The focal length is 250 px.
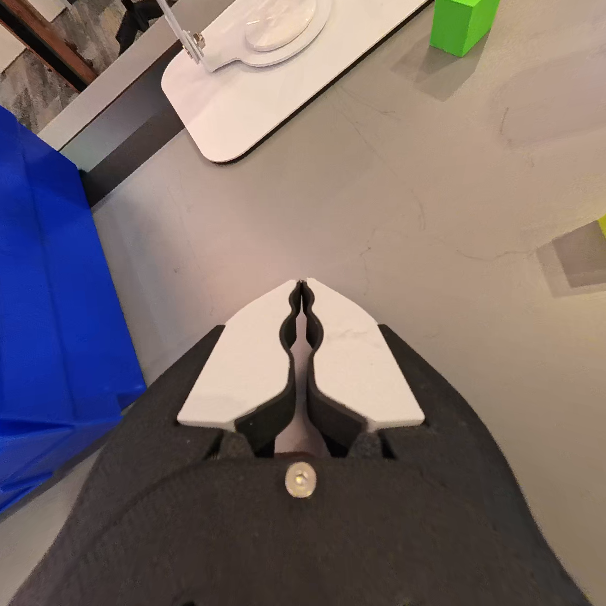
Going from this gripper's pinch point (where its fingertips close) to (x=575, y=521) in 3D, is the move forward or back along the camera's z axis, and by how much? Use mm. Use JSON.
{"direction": "back", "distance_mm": 44}

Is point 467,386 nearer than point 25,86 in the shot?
Yes

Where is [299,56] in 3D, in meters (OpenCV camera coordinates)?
(-0.003, -0.193, 0.200)

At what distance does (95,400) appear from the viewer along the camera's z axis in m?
0.136

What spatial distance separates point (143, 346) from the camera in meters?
0.186

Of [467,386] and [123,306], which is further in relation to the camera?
[123,306]

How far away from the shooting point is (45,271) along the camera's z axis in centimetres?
15.6

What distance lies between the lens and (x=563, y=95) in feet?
0.448

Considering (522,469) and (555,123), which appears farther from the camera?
(555,123)

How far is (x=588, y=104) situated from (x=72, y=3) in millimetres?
4005

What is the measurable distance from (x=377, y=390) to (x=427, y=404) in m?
0.013

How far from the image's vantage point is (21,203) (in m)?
0.171

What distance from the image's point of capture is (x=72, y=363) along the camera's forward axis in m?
0.137

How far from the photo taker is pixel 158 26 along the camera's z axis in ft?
0.945

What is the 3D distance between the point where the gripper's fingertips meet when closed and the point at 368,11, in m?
0.216

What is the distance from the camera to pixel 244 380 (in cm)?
7.3

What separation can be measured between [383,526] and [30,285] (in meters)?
0.198

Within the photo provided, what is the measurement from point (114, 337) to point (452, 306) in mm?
212

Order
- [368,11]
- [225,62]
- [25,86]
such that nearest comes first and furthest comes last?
1. [368,11]
2. [225,62]
3. [25,86]

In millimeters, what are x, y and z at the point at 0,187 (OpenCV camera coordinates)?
(-194, -74, 163)

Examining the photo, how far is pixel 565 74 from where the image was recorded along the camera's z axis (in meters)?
0.139

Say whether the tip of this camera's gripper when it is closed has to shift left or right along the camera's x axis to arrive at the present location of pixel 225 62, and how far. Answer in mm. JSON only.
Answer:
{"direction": "left", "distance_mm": 67}

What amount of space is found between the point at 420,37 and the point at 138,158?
0.251 m

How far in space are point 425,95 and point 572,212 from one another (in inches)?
4.32

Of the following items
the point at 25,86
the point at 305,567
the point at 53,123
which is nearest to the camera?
the point at 305,567

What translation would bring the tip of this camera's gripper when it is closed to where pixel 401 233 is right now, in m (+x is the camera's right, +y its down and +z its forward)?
(0.057, -0.030, 0.004)

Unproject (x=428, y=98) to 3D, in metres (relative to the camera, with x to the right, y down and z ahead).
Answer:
(0.080, -0.130, 0.161)
